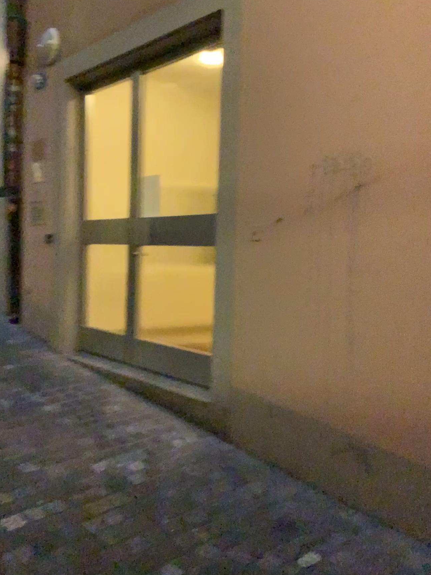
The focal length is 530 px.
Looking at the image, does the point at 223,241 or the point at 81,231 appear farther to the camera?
the point at 81,231

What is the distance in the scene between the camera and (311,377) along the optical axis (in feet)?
8.43

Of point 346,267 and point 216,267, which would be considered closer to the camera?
point 346,267

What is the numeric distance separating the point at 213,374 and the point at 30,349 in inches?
81.6

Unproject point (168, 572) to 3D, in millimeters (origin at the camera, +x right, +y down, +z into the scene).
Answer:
(-162, 990, 1873)

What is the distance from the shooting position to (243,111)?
2833 millimetres

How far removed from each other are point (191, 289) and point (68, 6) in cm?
256

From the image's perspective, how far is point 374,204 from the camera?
7.62ft

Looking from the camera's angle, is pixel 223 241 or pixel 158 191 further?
pixel 158 191

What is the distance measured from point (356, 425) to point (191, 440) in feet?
3.27

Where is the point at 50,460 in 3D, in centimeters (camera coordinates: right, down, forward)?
(-79, 83, 260)

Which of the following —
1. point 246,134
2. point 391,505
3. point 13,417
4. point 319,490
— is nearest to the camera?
point 391,505

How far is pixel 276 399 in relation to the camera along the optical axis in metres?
2.72

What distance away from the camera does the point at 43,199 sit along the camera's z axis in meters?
4.35

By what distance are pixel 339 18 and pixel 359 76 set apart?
329 millimetres

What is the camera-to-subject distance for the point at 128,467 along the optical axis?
2584 mm

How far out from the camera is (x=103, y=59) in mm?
4019

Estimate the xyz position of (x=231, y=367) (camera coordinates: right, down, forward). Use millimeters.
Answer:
(86, 432, 2898)

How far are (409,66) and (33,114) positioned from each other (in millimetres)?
3173

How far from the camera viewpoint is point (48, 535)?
2019 millimetres

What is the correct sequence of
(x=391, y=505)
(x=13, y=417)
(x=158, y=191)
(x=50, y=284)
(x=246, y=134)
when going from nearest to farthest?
(x=391, y=505), (x=246, y=134), (x=13, y=417), (x=158, y=191), (x=50, y=284)

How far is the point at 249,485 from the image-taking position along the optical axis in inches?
99.2

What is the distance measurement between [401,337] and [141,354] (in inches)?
84.1
